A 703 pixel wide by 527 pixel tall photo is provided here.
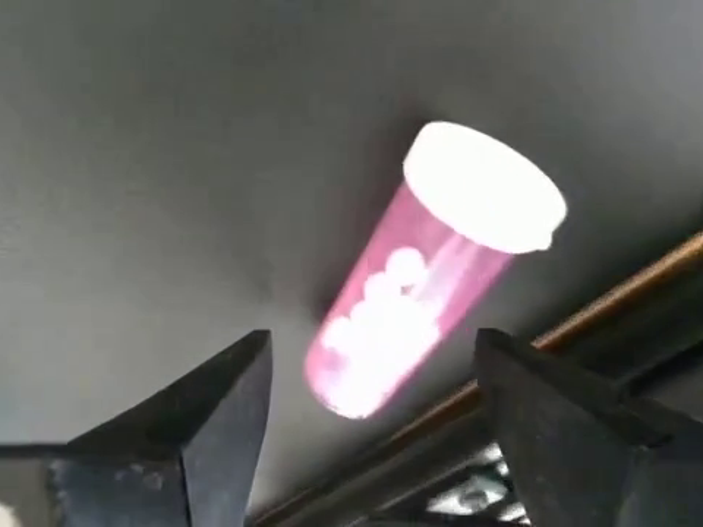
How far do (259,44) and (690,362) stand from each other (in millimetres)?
127

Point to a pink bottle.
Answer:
[421, 286]

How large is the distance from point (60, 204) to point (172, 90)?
0.113ft

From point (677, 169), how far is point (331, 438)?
0.419 ft

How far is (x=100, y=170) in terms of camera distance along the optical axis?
8.9cm

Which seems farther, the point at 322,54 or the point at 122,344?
the point at 122,344

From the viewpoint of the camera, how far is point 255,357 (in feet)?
0.286

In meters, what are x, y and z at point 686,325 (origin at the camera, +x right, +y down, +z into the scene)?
(0.081, 0.015, 0.119)

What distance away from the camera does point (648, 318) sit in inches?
4.82

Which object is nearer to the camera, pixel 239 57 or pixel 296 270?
pixel 239 57

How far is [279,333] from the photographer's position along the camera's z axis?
13.2 cm

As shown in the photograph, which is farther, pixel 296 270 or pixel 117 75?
pixel 296 270

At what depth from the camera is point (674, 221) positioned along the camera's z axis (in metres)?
0.131

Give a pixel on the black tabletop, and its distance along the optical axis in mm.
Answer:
(76, 174), 89 mm

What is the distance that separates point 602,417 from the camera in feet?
0.218

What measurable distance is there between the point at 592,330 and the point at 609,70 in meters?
0.066

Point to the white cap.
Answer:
(486, 186)

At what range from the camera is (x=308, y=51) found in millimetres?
82

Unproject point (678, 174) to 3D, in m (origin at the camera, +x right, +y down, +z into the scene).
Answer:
(0.080, -0.022, 0.120)

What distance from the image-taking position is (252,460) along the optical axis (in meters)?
0.087
